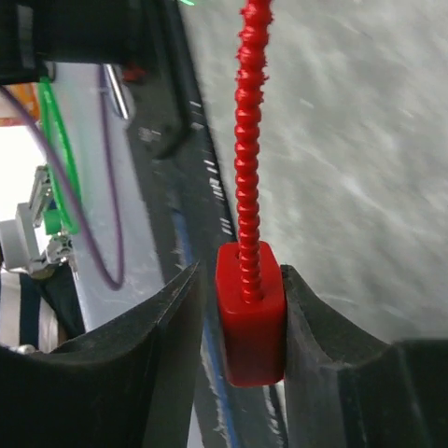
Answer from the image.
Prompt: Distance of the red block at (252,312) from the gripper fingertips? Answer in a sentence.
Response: Distance is 0.038 m.

